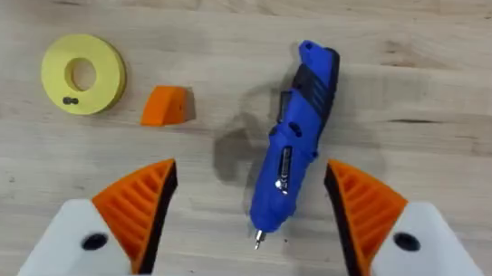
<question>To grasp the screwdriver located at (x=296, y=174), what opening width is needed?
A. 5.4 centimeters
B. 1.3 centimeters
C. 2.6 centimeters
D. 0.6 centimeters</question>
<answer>A.</answer>
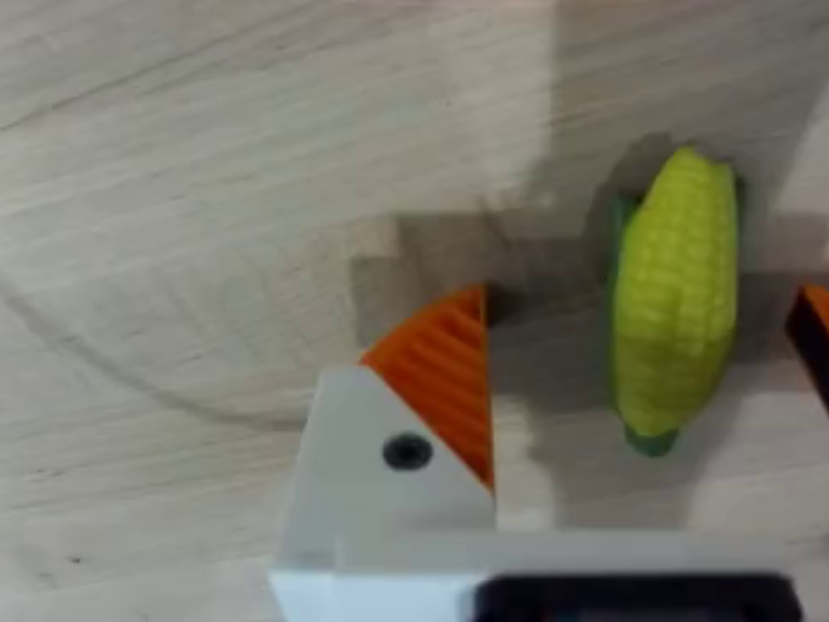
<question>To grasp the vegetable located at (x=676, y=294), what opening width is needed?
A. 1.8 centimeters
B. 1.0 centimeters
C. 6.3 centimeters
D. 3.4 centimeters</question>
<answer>D.</answer>
